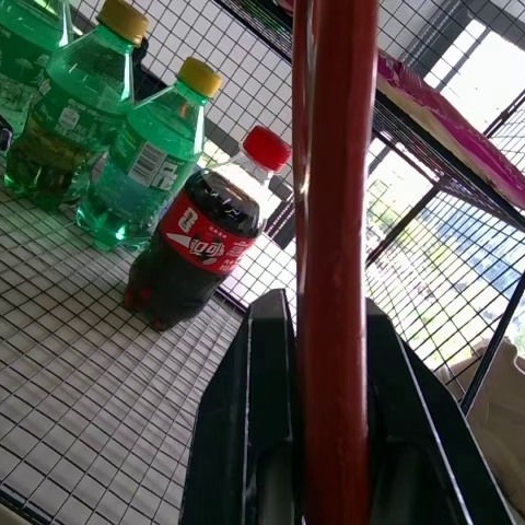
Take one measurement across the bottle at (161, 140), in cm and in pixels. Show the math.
Physical span ≈ 15.8 cm
Edges: (101, 249), (205, 64)
Span in the image = sqrt((205 - 101)^2 + (249 - 64)^2) = 212 px
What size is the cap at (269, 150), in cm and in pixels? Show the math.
Physical span ≈ 2.9 cm
Edges: (247, 135), (286, 161)
Span in the image = sqrt((286 - 247)^2 + (161 - 135)^2) = 47 px
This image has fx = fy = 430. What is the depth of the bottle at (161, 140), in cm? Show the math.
Depth = focal length * physical span / span in the image = 430 * 15.8 / 212 = 32.0 cm
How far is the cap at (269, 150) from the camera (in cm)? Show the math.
Depth = focal length * physical span / span in the image = 430 * 2.9 / 47 = 26.5 cm
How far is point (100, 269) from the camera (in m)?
0.319
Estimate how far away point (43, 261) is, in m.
0.286
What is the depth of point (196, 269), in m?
0.275
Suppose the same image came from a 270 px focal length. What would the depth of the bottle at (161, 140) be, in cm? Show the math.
Depth = focal length * physical span / span in the image = 270 * 15.8 / 212 = 20.1 cm
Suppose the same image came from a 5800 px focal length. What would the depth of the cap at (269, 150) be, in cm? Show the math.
Depth = focal length * physical span / span in the image = 5800 * 2.9 / 47 = 357.9 cm
